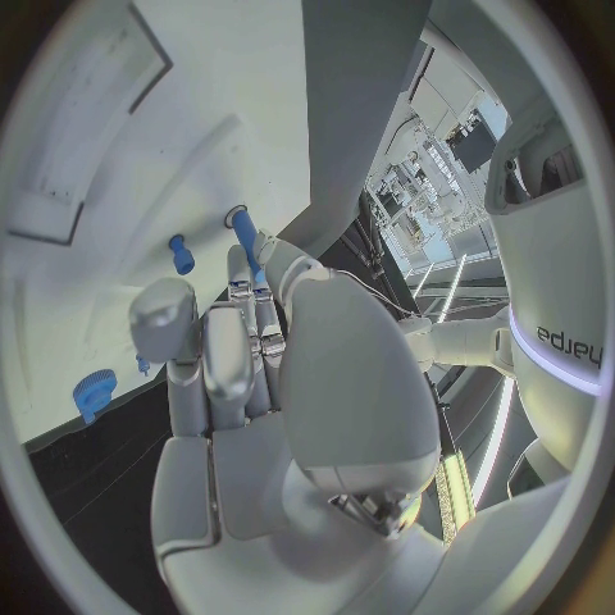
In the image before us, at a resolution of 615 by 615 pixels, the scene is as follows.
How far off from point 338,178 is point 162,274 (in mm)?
245

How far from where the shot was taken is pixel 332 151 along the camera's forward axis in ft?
0.535

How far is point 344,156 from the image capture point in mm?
188

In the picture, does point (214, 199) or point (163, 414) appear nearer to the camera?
point (214, 199)

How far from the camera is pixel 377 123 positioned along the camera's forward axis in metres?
0.162

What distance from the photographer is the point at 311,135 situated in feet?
0.401

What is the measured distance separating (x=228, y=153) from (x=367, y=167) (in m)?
0.272

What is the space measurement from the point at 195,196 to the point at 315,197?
0.594 ft

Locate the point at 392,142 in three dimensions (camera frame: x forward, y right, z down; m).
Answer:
(1.600, 1.137, -1.630)

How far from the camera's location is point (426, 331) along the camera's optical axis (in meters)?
0.374

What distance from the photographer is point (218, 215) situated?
0.120m

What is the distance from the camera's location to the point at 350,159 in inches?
8.00

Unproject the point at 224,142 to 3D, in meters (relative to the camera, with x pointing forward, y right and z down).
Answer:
(0.077, -0.044, -0.076)

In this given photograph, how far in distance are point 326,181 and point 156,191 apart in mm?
201

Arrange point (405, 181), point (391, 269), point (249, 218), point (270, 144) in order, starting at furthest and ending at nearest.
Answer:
point (405, 181), point (391, 269), point (249, 218), point (270, 144)

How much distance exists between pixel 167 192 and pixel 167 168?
0.042 feet

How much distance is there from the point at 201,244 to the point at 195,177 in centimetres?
5.6

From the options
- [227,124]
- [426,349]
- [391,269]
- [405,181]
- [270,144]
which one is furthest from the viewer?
[405,181]

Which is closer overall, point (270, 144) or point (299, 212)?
point (270, 144)

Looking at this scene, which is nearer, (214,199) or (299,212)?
(214,199)

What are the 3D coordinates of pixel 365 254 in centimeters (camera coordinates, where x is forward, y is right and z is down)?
(66.7, 26.4, -17.1)

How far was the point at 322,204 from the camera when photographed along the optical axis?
266 mm

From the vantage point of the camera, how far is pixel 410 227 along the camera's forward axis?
2985 millimetres
